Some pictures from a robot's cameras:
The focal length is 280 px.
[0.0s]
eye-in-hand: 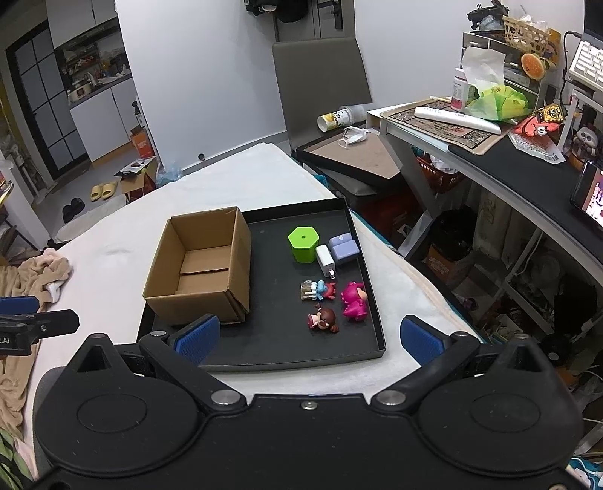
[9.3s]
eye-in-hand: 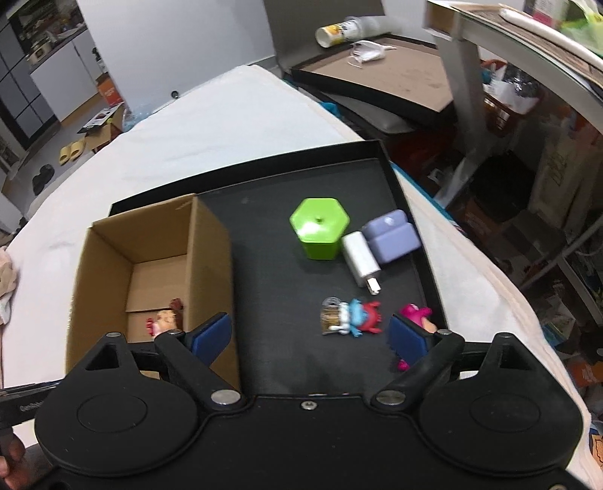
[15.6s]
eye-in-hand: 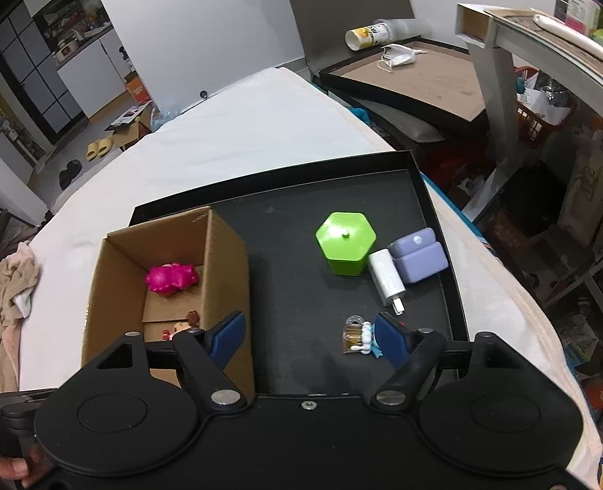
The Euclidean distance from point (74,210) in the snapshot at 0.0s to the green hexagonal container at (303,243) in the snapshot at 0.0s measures 84.6 inches.
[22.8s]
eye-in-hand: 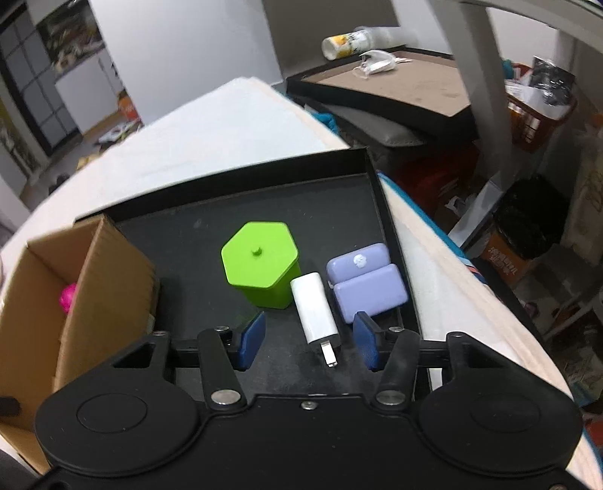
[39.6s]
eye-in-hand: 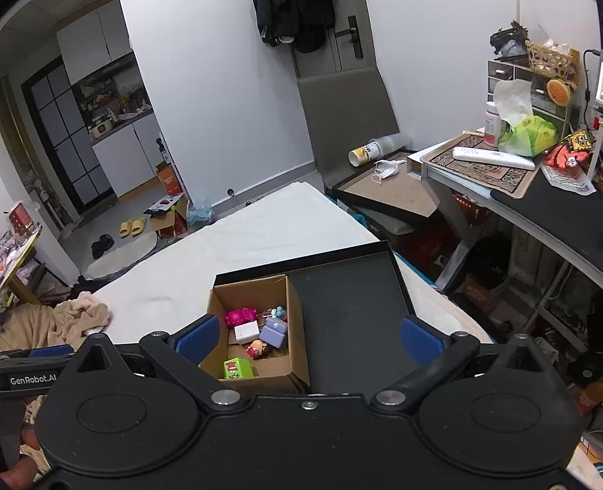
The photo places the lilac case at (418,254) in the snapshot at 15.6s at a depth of 9.8 inches.
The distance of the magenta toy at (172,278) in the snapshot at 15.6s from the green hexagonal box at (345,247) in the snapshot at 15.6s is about 7.7 inches.
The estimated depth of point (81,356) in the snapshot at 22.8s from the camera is 4.9 inches.
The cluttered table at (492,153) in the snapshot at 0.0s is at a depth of 13.8 inches.
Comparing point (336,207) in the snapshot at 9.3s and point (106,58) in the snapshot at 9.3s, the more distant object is point (106,58) in the snapshot at 9.3s.
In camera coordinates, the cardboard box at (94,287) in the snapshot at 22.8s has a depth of 6.0 inches.
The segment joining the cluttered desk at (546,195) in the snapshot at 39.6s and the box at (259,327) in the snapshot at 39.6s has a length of 22.5 inches.
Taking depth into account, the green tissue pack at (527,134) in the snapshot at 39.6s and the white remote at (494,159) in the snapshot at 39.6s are 3.4 inches apart.
